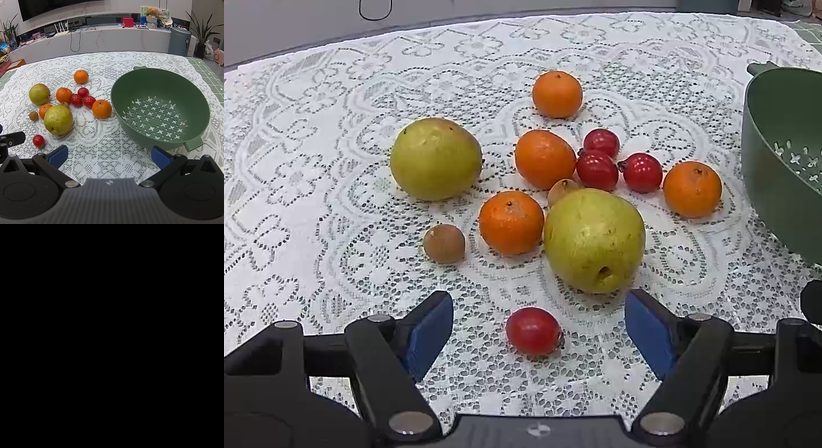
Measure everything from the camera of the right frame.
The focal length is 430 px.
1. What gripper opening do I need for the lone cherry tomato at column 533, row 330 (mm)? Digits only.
32
